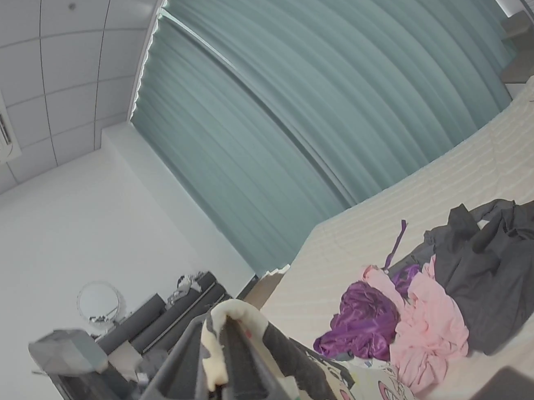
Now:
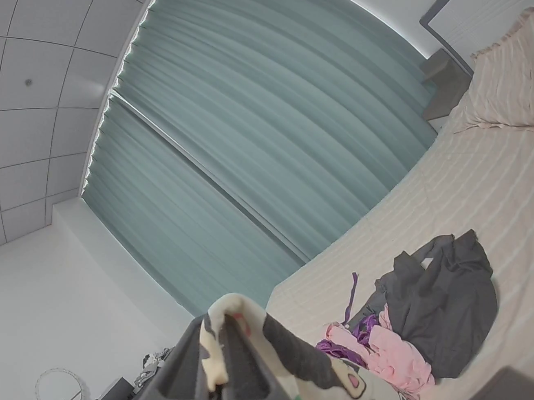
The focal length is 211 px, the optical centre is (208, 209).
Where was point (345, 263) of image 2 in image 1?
[395, 211]
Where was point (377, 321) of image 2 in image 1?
[420, 272]
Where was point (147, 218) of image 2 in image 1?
[195, 142]
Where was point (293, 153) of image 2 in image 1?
[357, 85]
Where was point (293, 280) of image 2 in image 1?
[337, 221]
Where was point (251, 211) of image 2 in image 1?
[304, 143]
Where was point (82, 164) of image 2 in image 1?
[131, 87]
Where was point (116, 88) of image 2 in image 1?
[166, 7]
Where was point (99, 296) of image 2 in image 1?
[143, 216]
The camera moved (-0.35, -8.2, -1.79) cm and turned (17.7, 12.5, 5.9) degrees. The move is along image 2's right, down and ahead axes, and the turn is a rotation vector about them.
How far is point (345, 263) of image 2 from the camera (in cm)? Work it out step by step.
Same point in image 1: (395, 211)
Lens distortion: too large to triangulate
Depth by eye: about 92.4 cm
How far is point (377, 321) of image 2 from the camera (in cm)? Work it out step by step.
Same point in image 1: (420, 272)
Lens distortion: too large to triangulate
Depth by eye: about 45.6 cm
